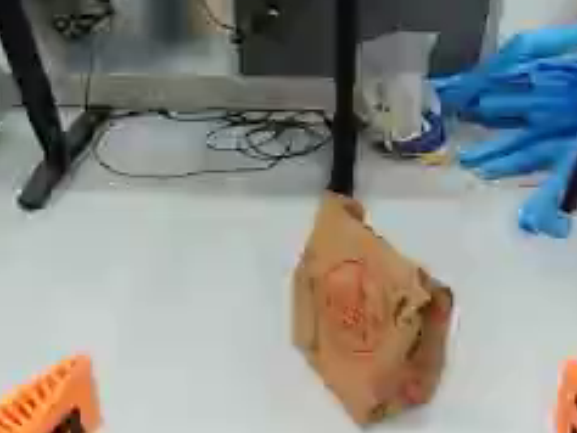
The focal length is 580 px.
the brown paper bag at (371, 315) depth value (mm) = 1089
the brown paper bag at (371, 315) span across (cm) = 36.6
